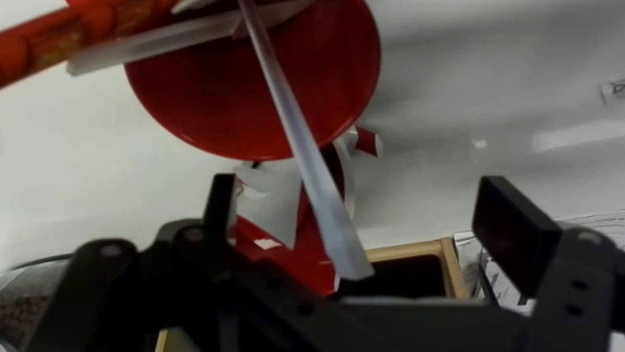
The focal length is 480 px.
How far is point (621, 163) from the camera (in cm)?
33.0
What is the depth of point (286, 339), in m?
0.080
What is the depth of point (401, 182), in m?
0.355
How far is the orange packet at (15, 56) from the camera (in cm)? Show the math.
True span ≈ 1.1 cm
Edges: (4, 30), (24, 77)
Apparent span = √((24 - 4)² + (77 - 30)²) = 51 px
Depth = focal length · true span / apparent span = 480 · 1.1 / 51 = 10.4 cm
